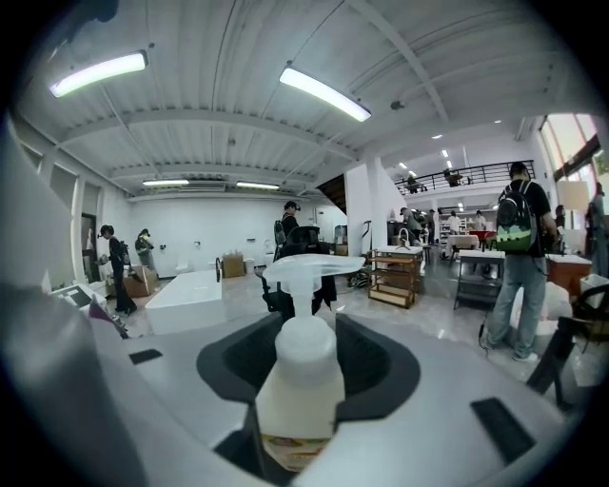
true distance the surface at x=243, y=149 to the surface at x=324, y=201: 4.16 metres
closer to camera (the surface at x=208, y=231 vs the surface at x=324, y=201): the surface at x=208, y=231
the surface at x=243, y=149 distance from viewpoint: 2.52 metres
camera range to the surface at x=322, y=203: 6.03 metres
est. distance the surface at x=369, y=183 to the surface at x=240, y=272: 4.38 metres
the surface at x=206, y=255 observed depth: 4.23 metres
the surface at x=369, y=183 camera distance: 2.70 metres
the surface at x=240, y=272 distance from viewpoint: 4.32 metres
